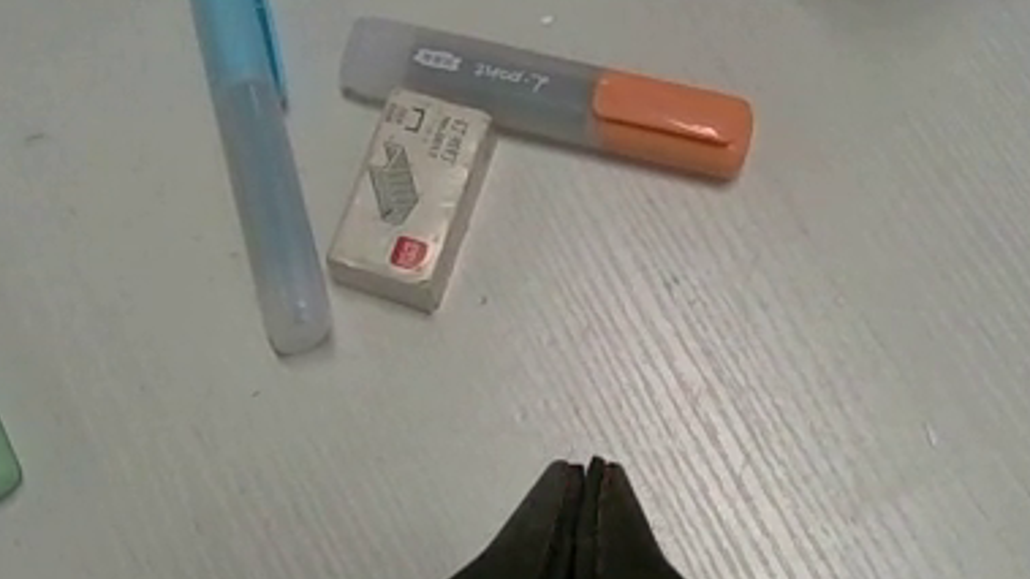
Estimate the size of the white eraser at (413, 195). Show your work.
True size ≈ 5.6 cm
Opposite edges: (379, 294), (445, 104)
Size in the image = √((445 - 379)² + (294 - 104)²) = 201 px
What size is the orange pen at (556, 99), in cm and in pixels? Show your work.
True size ≈ 11.9 cm
Opposite edges: (343, 52), (749, 143)
Size in the image = √((749 - 343)² + (143 - 52)²) = 416 px
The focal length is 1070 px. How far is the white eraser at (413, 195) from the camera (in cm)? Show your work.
Distance from the camera = focal length · true size / size in the image = 1070 · 5.6 / 201 = 29.8 cm
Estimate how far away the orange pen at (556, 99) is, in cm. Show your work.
Distance from the camera = focal length · true size / size in the image = 1070 · 11.9 / 416 = 30.6 cm
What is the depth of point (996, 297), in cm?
30.4
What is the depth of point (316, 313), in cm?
28.4
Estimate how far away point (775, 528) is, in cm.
28.5
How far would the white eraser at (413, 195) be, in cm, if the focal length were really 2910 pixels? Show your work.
Distance from the camera = focal length · true size / size in the image = 2910 · 5.6 / 201 = 81.1 cm
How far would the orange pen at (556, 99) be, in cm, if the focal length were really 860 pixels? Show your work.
Distance from the camera = focal length · true size / size in the image = 860 · 11.9 / 416 = 24.6 cm
